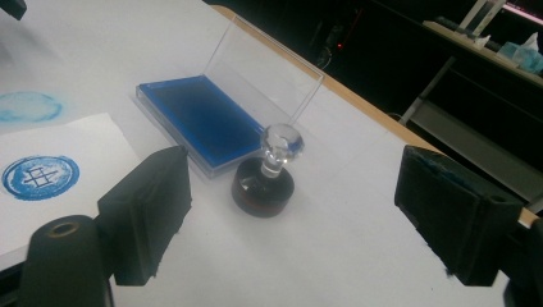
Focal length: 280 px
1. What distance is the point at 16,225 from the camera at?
17.4cm
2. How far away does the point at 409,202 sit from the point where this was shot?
9.1cm
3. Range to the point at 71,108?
26.1cm
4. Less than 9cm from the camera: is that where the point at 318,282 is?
nope
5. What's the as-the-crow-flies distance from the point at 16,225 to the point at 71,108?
12.7cm
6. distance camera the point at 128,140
25.5cm
